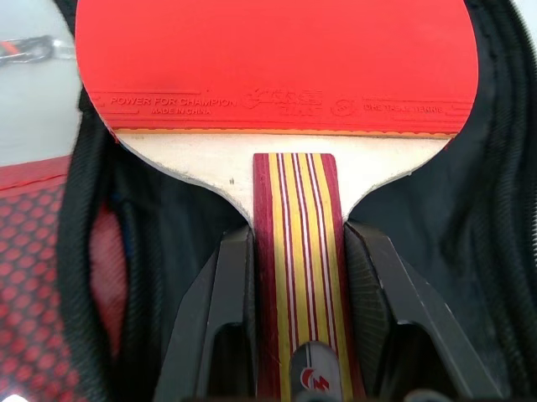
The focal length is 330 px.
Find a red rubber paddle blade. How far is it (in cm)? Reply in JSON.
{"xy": [347, 67], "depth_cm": 10.6}
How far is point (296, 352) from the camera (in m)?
0.074
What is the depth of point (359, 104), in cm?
10.6
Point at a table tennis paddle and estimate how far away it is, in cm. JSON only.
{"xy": [202, 84], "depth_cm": 10.1}
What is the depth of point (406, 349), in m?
0.060
